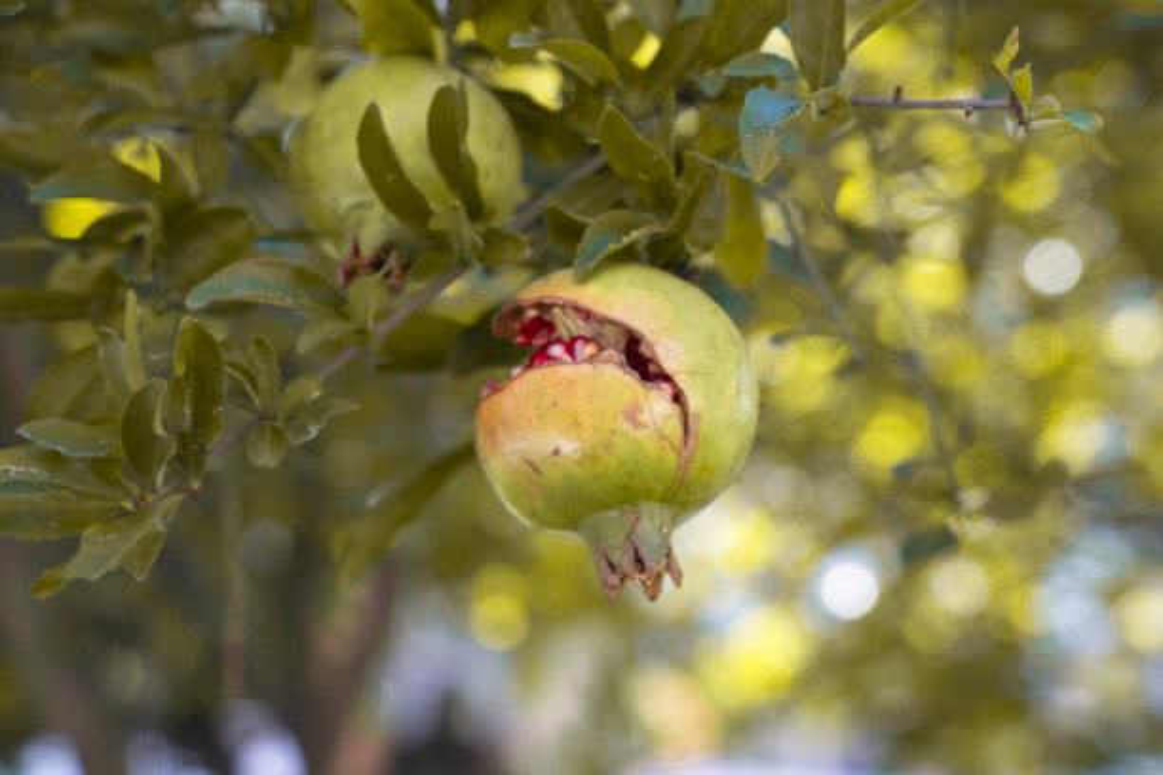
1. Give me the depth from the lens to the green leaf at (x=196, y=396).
Approx. 19.7 inches
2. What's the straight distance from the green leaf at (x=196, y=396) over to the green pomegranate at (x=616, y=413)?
Approx. 5.0 inches
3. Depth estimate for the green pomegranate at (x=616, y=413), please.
Approx. 18.8 inches
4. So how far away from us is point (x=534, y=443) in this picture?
Approx. 19.1 inches
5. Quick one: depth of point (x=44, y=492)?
Approx. 19.8 inches
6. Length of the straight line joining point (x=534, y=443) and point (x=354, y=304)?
Approx. 2.9 inches
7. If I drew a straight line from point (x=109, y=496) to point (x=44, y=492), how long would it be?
Approx. 0.7 inches
